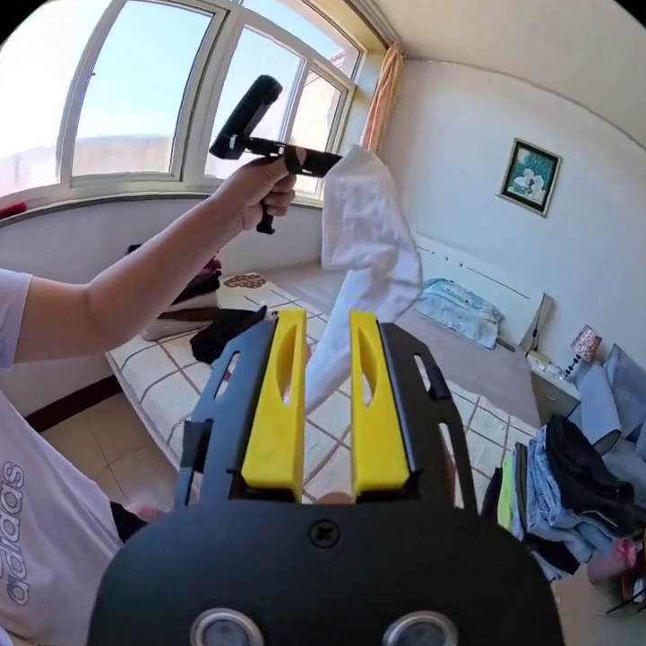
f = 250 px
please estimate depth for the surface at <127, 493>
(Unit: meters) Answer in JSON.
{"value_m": 0.70}
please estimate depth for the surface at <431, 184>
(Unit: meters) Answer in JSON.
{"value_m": 1.90}
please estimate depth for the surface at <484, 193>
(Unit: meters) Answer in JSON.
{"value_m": 1.68}
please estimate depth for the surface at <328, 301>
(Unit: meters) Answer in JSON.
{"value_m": 1.47}
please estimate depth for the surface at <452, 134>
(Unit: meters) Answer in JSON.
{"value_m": 1.66}
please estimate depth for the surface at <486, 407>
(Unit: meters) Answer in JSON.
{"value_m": 0.88}
